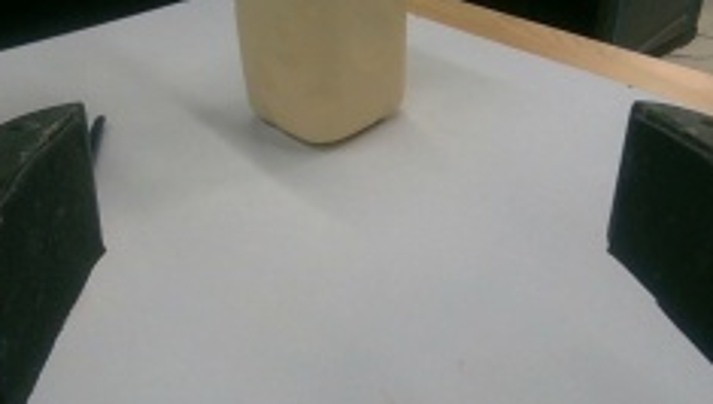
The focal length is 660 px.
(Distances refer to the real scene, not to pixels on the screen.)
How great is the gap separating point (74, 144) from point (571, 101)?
0.395 metres

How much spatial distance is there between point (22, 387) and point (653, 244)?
0.263ft

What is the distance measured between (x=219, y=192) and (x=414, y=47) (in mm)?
233

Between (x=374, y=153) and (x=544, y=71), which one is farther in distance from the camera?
(x=544, y=71)

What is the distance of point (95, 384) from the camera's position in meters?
0.257

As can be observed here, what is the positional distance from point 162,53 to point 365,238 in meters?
0.303

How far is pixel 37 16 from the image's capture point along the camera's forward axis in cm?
70.0

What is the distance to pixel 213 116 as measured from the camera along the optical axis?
439 mm

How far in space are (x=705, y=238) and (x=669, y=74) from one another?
0.492 metres

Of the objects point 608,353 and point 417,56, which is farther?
point 417,56

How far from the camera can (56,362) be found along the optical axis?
266mm

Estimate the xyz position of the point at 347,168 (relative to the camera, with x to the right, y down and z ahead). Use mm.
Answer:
(-6, -20, 382)

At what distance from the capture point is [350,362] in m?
0.264

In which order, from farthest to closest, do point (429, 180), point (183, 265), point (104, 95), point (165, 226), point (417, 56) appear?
point (417, 56)
point (104, 95)
point (429, 180)
point (165, 226)
point (183, 265)

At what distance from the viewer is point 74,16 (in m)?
0.720

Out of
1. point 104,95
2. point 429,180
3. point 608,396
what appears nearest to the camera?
point 608,396

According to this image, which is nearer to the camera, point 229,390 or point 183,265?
point 229,390

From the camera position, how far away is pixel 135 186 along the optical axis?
37.2cm

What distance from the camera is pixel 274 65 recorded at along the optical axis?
37.8 centimetres

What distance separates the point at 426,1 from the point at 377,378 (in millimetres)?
477

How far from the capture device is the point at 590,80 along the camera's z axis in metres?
0.467

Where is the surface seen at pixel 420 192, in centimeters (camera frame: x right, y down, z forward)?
(3.3, -0.5, 35.9)

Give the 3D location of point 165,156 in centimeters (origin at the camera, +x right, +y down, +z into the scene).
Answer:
(-11.8, -2.8, 39.9)
